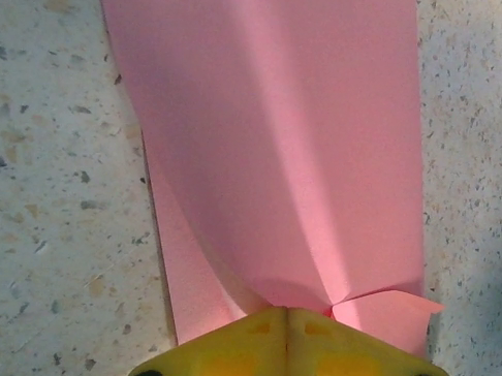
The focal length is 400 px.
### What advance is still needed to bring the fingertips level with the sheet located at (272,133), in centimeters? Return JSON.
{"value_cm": 3.4}

